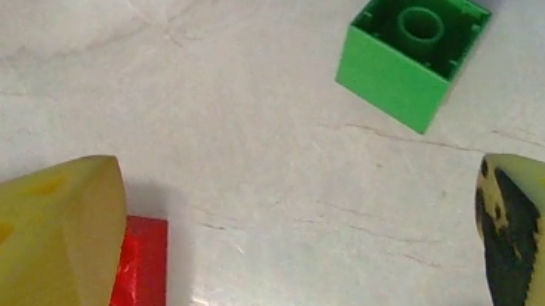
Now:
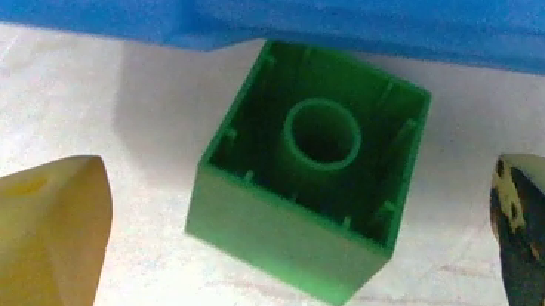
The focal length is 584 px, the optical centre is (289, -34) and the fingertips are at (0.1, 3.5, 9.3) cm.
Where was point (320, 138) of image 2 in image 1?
[419, 26]
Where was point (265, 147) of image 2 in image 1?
[387, 25]
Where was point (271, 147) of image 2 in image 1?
[390, 26]
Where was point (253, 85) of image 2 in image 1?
out of view
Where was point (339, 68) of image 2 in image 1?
out of view
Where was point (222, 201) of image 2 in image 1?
[359, 51]
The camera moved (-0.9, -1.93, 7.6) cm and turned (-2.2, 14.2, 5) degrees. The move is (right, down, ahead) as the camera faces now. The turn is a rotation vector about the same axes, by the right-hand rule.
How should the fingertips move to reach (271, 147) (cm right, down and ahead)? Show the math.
In image 1: (390, 26)
Lens distortion: small
Corrected for the turn = (390, 26) rotated by (2.2, -14.2, -5) degrees = (248, 0)
Parallax in y = 0 - 147 = -147 px
Pixels from centre = 0 - (-34) = 34 px
Depth = (focal length * move down - pixels from centre * move ahead) / parallax = (584 * (-1.93) - 34 * 7.6) / (-147) = (-1127.12 - 258.4) / (-147) = -1385.52 / (-147) = 9.4 cm
Right of the camera = (x - centre x) * depth / focal length = (271 - 289) * 9.4 / 584 = -0.3 cm
Down from the camera = (y - centre y) * depth / focal length = (147 - (-34)) * 9.4 / 584 = 2.9 cm
From the fingertips = (right, down, depth) - fingertips = (-0.3, 2.9, 9.4) - (0.1, 3.5, 9.3) = (-0.4, -0.6, 0.1) cm
Is that point where the fingertips would close? yes
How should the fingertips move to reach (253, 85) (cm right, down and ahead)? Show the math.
In image 1: out of view, so can't triangulate
Depth by eye ≈ 10.0 cm
Right of the camera = (x - centre x) * depth / focal length = (253 - 289) * 10.0 / 584 = -0.6 cm
Down from the camera = (y - centre y) * depth / focal length = (85 - (-34)) * 10.0 / 584 = 2.0 cm
From the fingertips = (right, down, depth) - fingertips = (-0.6, 2.0, 10.0) - (0.1, 3.5, 9.3) = (-0.7, -1.5, 0.7) cm
Is that point where the fingertips would close? maybe
